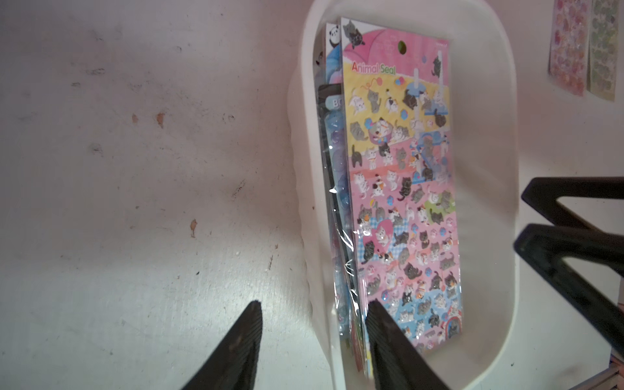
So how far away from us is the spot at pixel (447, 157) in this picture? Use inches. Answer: Somewhere near 6.6 in.
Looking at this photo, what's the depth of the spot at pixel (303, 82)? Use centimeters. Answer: Depth: 10.2 cm.
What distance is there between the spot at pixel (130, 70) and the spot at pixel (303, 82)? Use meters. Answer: Somewhere around 0.101 m.
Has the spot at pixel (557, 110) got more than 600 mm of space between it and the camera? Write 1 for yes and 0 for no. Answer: 0
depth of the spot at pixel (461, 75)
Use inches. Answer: The camera is 6.9 in from the spot at pixel (461, 75).
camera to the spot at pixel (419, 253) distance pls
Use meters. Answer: 0.161 m.
